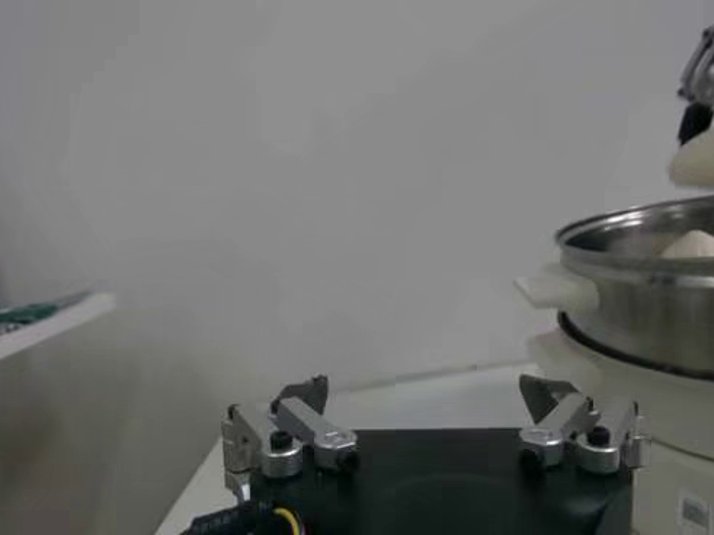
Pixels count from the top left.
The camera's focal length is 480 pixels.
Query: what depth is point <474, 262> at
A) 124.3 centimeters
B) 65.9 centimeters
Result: B
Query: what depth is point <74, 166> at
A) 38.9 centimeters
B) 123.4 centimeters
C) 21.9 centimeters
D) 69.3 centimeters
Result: D
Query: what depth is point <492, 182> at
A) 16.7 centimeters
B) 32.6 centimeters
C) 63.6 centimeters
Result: C
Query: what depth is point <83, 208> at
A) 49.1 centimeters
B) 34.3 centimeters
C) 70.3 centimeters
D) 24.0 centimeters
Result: C
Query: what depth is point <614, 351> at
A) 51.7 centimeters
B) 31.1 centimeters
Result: B
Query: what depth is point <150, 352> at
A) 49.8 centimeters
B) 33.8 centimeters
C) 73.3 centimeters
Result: C
